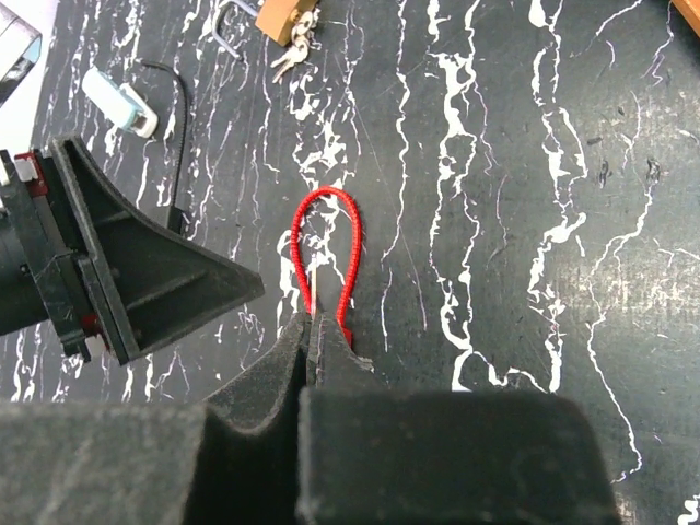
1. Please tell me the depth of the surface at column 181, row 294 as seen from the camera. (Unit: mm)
About 235 mm.
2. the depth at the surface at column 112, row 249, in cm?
It's 21.2 cm away.
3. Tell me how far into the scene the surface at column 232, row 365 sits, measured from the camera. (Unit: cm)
Roughly 37.7 cm.
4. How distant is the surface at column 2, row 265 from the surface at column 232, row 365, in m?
Best guess: 0.207 m.
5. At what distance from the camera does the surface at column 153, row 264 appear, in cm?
I'd estimate 22.5 cm.
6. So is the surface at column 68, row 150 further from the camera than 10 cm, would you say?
yes
